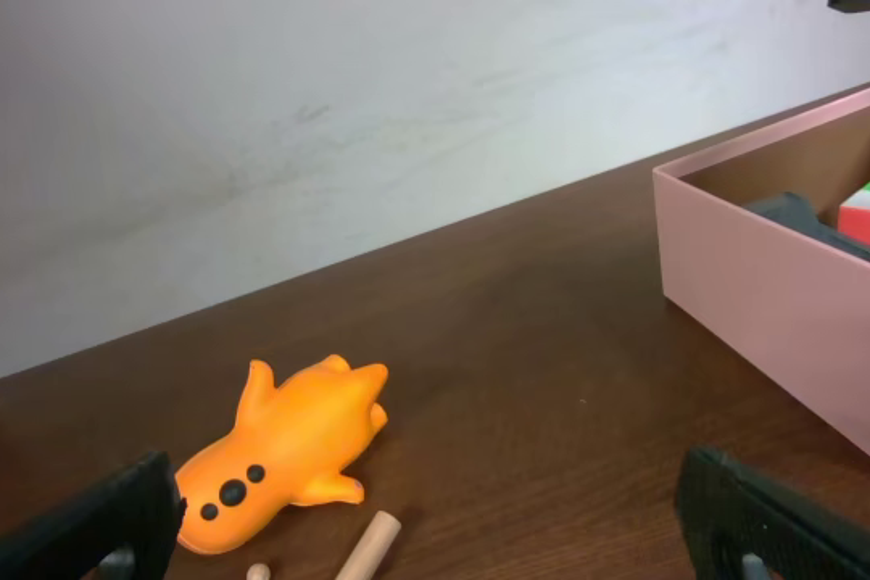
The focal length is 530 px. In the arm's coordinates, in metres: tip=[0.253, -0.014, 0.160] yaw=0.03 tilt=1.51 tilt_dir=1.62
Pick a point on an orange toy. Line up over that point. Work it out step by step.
Orange toy: pixel (308, 424)
Spot straight below the gripper: below the picture
Error right in the picture ≈ -0.112 m
Error up in the picture ≈ 0.163 m
Picture right, in the arm's axes = (cos(yaw), sin(yaw)) = (cos(0.03), sin(0.03)) = (1.000, 0.030)
Picture up, in the arm's axes = (-sin(yaw), cos(yaw)) = (-0.030, 1.000)
Move = error right * picture right + error up * picture up = -0.112 * (1.000, 0.030) + 0.163 * (-0.030, 1.000) = (-0.117, 0.160) m
New position = tip + move = (0.253, -0.014) + (-0.117, 0.160) = (0.136, 0.146) m
Distance to move = sqrt((-0.117)^2 + 0.160^2) = 0.198 m
Lined up already (within 0.02 m)? 0.198 >= 0.02, so no
